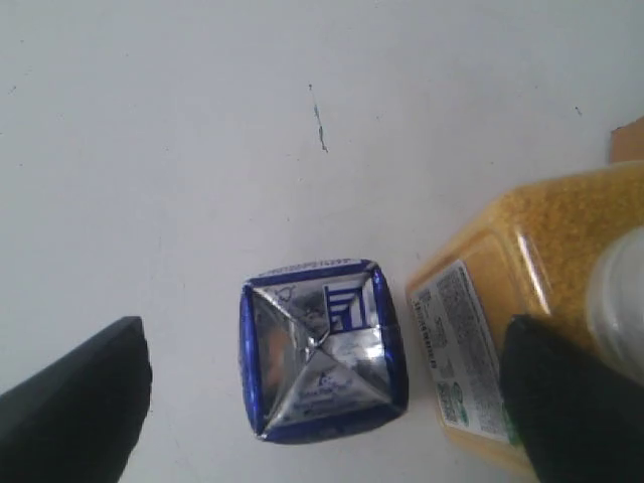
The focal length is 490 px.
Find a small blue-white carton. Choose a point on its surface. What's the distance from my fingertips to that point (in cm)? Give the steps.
Where the fingertips would meet: at (327, 351), depth: about 12.0 cm
Small blue-white carton: at (322, 347), depth: about 14.7 cm
Forward = object depth - fingertip depth = 14.7 - 12.0 = 2.7 cm
Right of the fingertips: about -0.1 cm
Down from the fingertips: about 0.6 cm
Straight-line distance = sqrt(forward^2 + right^2 + down^2) = sqrt(2.7^2 + (-0.1)^2 + 0.6^2) = 2.8 cm
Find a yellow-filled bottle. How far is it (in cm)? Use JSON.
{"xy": [503, 303], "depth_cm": 12.7}
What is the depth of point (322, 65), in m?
0.297
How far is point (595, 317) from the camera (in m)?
0.105
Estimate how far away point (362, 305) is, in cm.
15.1
